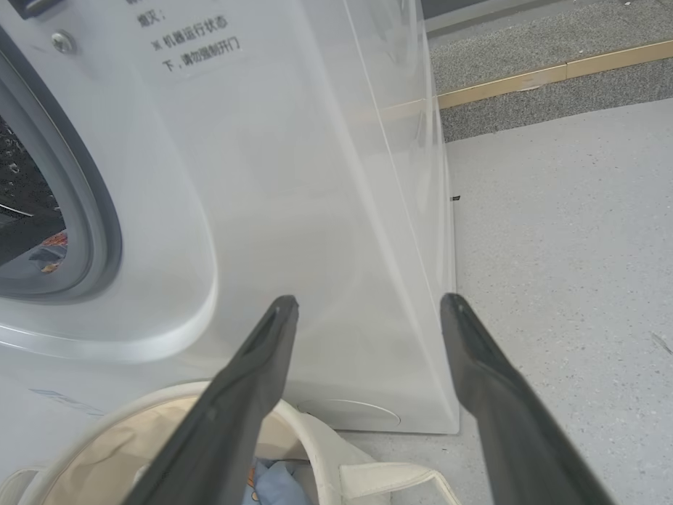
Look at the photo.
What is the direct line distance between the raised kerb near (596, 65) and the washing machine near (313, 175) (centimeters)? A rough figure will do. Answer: Around 87 cm.
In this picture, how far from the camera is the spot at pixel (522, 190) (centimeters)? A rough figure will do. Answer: I'd estimate 71 cm.
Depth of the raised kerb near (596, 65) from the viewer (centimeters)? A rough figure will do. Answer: Around 72 cm.
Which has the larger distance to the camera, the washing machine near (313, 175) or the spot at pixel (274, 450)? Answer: My answer is the spot at pixel (274, 450).
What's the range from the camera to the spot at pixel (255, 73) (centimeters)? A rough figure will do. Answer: The spot at pixel (255, 73) sits about 14 cm away.
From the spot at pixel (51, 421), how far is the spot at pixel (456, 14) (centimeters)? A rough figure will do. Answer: Close to 147 cm.
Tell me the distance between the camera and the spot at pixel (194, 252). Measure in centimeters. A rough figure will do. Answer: It's roughly 26 cm from the lens.
